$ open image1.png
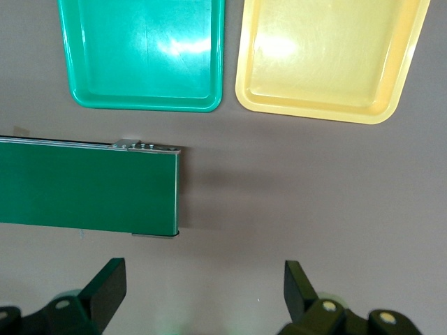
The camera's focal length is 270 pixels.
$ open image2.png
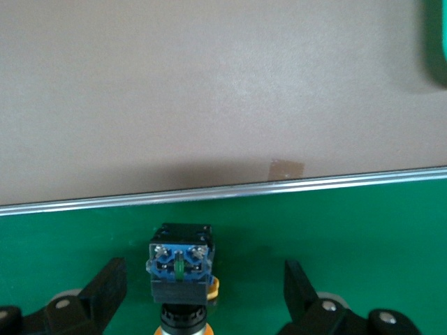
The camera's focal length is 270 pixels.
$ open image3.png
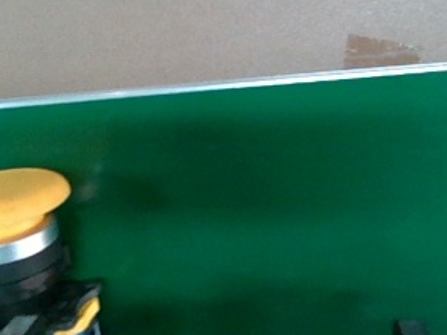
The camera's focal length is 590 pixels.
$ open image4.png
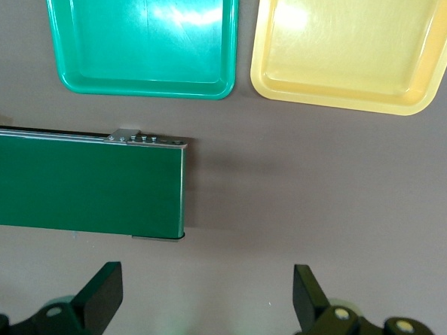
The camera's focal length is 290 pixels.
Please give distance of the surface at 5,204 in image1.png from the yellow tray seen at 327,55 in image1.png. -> 598 millimetres
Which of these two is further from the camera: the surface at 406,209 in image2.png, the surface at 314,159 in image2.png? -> The surface at 314,159 in image2.png
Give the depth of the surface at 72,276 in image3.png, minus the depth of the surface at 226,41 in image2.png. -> -32 millimetres
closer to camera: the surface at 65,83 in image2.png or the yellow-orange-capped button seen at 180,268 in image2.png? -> The yellow-orange-capped button seen at 180,268 in image2.png
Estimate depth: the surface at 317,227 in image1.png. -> 537 millimetres
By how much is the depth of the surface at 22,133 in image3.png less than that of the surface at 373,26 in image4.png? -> 208 millimetres
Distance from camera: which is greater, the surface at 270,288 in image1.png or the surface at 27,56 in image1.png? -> The surface at 270,288 in image1.png
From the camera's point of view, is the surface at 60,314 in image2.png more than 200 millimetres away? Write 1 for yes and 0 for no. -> 0
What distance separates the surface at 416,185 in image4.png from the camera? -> 482 millimetres
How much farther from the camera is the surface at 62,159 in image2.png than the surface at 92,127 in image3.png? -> 71 millimetres
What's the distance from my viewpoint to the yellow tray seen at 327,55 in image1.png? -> 436 millimetres
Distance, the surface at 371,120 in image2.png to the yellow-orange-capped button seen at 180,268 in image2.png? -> 193 millimetres
